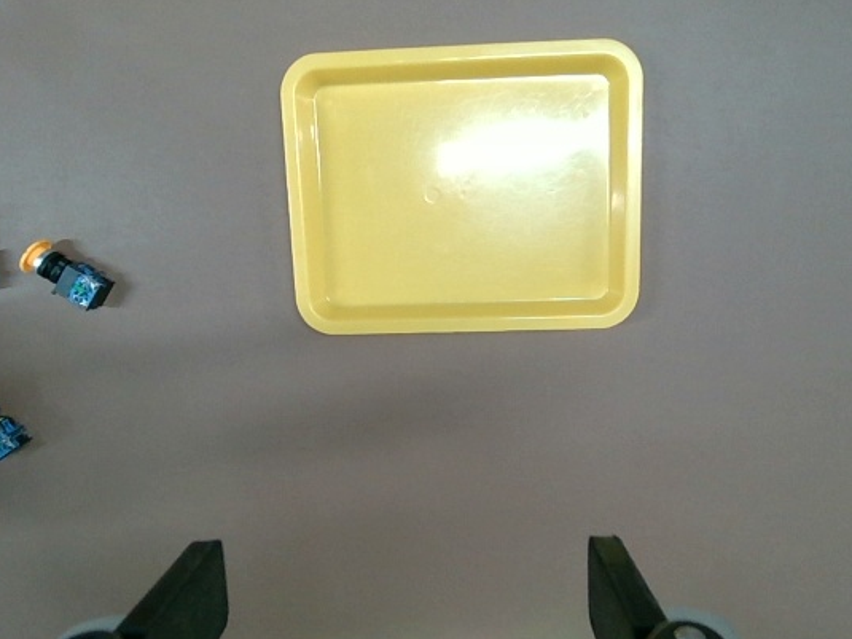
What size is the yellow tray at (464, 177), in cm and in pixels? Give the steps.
True span ≈ 33.3 cm
Edges: (289, 192), (639, 182)
Span in pixels = √((639 − 289)² + (192 − 182)²) = 350 px
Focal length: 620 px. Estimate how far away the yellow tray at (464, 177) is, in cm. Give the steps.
Depth = focal length × true span / span in pixels = 620 × 33.3 / 350 = 59.0 cm
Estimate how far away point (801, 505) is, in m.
0.64
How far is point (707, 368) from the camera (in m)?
0.62
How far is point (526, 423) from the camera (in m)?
0.64
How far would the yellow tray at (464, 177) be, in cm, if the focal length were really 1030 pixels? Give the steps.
Depth = focal length × true span / span in pixels = 1030 × 33.3 / 350 = 98.0 cm
